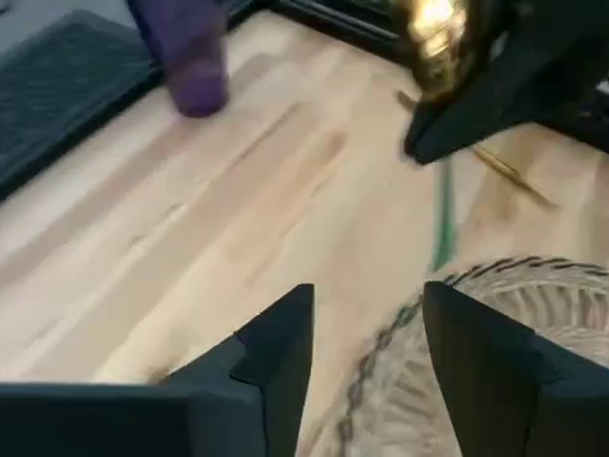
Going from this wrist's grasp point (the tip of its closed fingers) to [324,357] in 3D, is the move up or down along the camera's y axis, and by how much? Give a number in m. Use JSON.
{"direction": "down", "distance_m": 0.077}

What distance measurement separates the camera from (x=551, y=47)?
0.460ft

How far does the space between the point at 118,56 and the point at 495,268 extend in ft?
2.337

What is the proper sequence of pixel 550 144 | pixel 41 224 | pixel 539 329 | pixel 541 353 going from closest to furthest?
pixel 541 353
pixel 539 329
pixel 41 224
pixel 550 144

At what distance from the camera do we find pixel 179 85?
414mm

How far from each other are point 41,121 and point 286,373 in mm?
732

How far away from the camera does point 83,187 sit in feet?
1.309

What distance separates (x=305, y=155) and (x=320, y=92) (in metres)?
0.099

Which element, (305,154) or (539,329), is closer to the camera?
(539,329)

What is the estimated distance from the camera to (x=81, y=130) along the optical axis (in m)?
0.430

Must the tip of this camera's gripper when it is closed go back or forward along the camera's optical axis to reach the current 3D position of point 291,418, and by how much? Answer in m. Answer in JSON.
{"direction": "back", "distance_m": 0.030}

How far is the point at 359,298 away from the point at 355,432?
0.330ft

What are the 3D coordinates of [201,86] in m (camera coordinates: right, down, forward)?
(-0.102, -0.141, 0.418)

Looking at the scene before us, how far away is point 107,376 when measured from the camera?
1.002 ft

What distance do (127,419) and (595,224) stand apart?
1.462 ft

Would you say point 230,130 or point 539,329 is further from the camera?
point 230,130

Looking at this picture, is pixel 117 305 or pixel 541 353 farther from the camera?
pixel 117 305

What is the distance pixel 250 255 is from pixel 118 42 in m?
0.613

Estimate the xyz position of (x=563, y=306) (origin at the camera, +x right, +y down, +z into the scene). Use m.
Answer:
(0.216, 0.065, 0.325)

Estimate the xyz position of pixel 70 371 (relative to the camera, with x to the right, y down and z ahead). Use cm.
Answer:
(-17.0, 10.4, 30.8)

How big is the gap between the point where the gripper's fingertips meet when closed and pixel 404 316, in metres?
0.230

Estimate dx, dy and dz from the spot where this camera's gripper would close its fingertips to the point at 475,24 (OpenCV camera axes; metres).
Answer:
(0.047, -0.098, 0.043)

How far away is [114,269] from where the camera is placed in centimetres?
35.2

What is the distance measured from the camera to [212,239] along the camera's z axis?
0.367 m

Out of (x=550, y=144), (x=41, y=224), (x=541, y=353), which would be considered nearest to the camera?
(x=541, y=353)

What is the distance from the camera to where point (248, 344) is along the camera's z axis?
0.230ft

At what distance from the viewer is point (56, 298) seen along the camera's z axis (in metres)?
0.339
